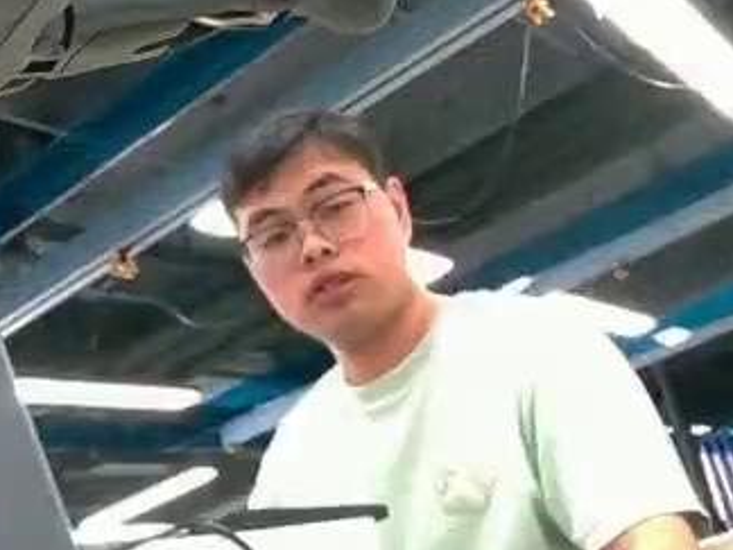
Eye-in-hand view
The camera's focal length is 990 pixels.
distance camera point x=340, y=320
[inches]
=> 40.4 inches.
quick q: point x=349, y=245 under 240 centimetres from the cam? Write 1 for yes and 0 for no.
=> 1
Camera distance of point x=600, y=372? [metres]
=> 0.904 metres.
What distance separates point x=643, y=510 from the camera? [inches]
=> 31.2 inches.
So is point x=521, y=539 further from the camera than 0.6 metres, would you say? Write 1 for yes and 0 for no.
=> 1
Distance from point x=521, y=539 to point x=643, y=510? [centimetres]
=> 16.2 centimetres.
